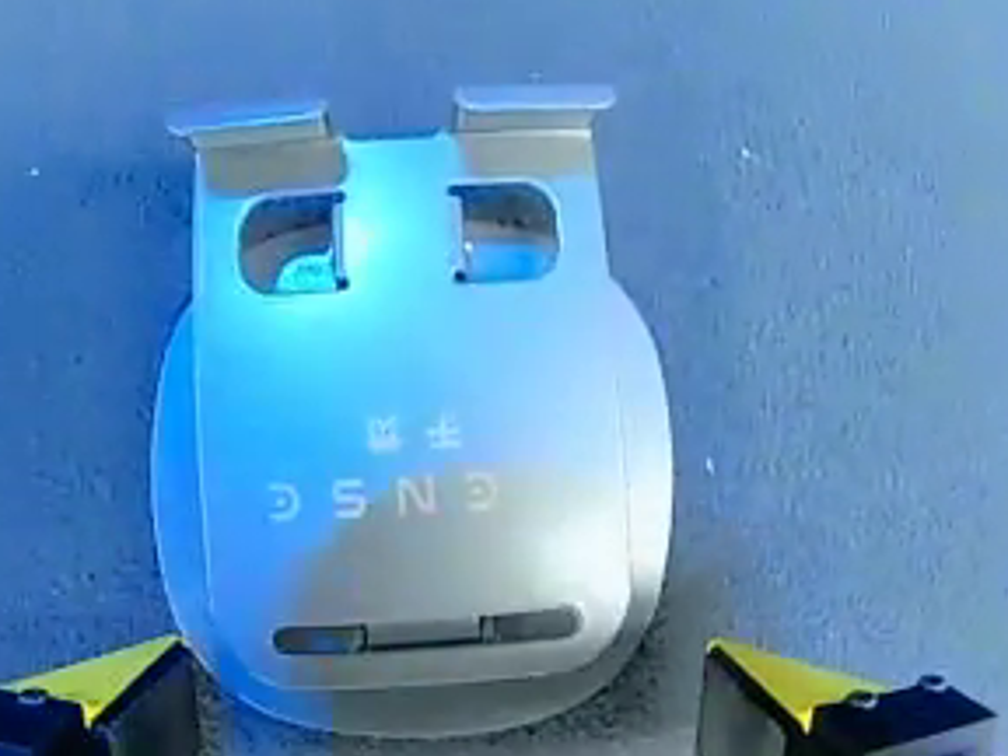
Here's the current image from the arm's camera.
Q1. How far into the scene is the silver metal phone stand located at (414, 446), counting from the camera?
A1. 3.9 in.

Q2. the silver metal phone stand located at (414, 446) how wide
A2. Maybe 3.3 in.

